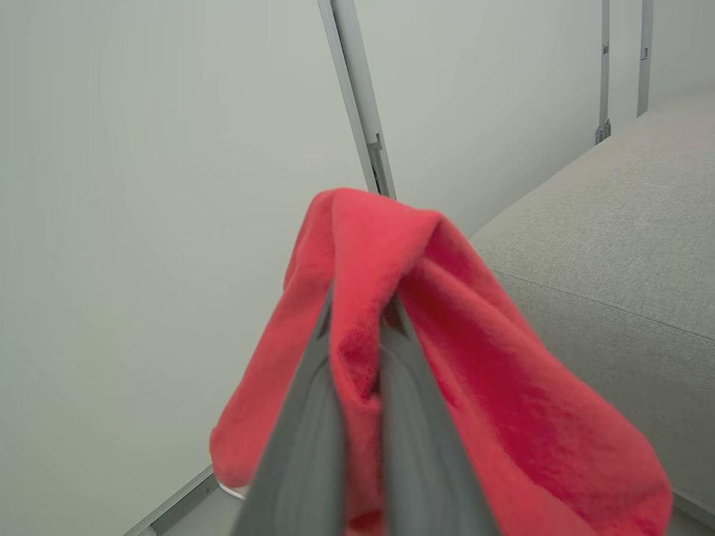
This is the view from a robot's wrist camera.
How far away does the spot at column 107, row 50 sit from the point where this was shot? 46.1 centimeters
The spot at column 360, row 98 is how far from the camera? 71.1 centimeters
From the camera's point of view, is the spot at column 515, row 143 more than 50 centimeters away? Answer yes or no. Yes
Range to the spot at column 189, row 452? 67.7 centimeters
